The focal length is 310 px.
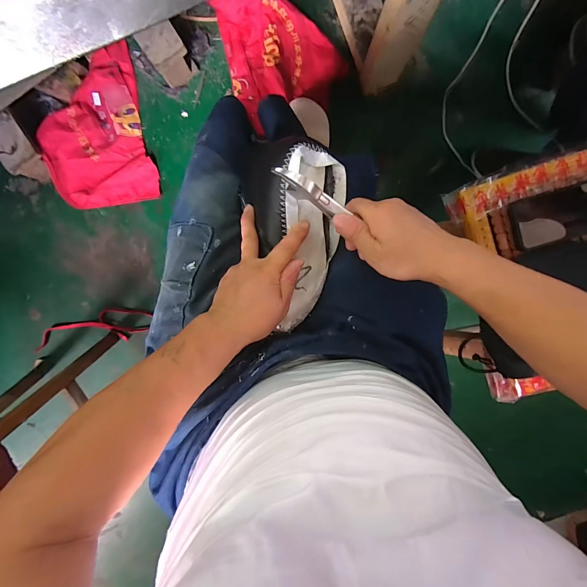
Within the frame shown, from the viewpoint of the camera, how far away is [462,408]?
956 millimetres

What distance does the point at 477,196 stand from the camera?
19.23 inches

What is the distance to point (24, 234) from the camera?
0.907 m

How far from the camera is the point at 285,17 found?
80.4 centimetres

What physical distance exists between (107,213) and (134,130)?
0.241 meters

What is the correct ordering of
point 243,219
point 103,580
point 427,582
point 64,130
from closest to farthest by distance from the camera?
1. point 427,582
2. point 243,219
3. point 64,130
4. point 103,580

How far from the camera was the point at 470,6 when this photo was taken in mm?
841

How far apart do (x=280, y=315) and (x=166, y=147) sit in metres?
0.760

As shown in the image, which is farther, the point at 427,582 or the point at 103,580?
the point at 103,580

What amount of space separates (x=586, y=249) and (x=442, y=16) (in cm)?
80.1

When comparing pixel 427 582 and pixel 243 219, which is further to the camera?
pixel 243 219

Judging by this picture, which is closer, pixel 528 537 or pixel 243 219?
pixel 528 537

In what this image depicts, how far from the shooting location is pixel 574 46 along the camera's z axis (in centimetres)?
76.4

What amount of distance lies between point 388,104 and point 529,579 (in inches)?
39.24

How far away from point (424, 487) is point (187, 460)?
26.3cm

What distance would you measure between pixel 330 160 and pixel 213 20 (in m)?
0.797

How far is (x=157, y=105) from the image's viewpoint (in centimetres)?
87.0

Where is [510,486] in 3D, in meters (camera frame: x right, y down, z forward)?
(0.608, 0.542, 0.883)

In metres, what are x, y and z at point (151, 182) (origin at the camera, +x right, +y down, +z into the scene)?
(-0.400, -0.313, 0.888)

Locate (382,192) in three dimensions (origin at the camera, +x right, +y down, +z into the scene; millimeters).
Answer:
(261, -298, 926)

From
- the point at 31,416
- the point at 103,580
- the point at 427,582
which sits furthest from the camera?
the point at 103,580

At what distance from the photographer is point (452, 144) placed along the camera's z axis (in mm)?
889

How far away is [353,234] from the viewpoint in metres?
0.324
